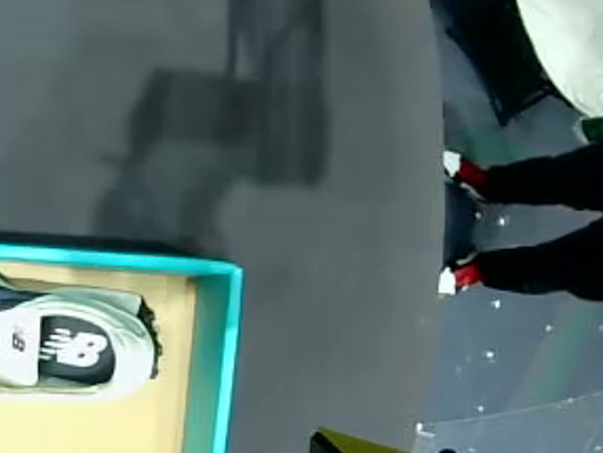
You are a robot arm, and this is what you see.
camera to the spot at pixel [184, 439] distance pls Roughly 15.1 in
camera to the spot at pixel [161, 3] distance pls Roughly 16.2 in
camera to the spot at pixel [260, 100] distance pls Roughly 17.4 in
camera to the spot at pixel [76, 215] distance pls Roughly 14.6 in
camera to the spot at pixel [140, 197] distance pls Roughly 15.5 in
